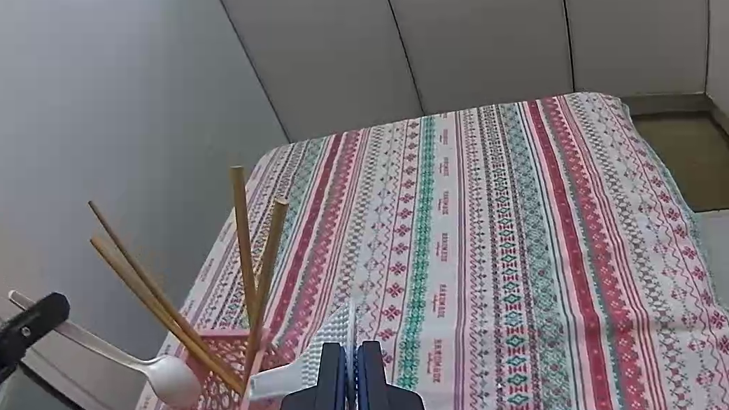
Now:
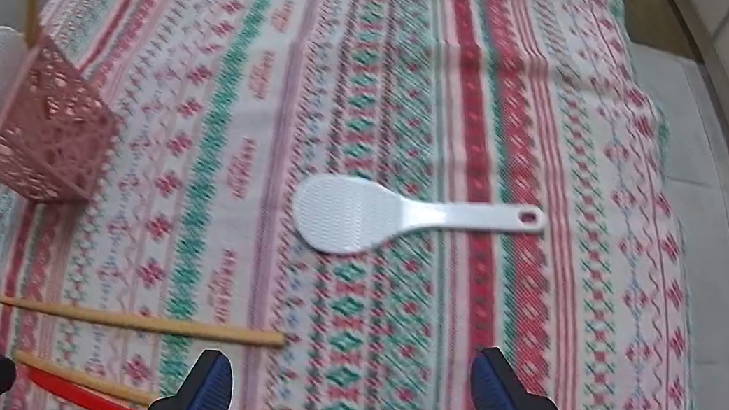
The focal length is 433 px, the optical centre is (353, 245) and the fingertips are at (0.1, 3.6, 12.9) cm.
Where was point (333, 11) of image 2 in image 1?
[480, 294]
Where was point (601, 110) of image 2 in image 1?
[691, 345]
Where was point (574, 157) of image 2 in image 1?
[674, 391]
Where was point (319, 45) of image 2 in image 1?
[477, 333]
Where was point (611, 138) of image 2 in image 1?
[700, 367]
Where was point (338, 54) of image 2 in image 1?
[494, 339]
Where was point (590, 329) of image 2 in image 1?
out of view
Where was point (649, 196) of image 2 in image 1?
out of view
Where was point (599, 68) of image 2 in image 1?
[687, 306]
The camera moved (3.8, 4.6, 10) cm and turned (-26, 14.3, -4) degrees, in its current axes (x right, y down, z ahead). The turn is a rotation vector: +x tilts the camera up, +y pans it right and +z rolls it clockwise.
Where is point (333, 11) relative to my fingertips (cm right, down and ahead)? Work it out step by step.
Same point in image 1: (480, 294)
Lens distortion: too large to triangulate
Estimated depth: about 29.3 cm
Right of the camera: about -1.5 cm
Down from the camera: about -17.7 cm
Offset = (right, down, depth) - fingertips = (-1.5, -17.7, 29.3) - (0.1, 3.6, 12.9) = (-1.6, -21.3, 16.4) cm
Would closing now pinch that exact spot? no
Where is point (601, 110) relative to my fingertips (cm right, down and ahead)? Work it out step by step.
Same point in image 1: (691, 345)
Lens distortion: too large to triangulate
Estimated depth: about 23.9 cm
Right of the camera: about 16.2 cm
Down from the camera: about -8.8 cm
Offset = (right, down, depth) - fingertips = (16.2, -8.8, 23.9) - (0.1, 3.6, 12.9) = (16.1, -12.4, 11.0) cm
Would closing now pinch that exact spot? no
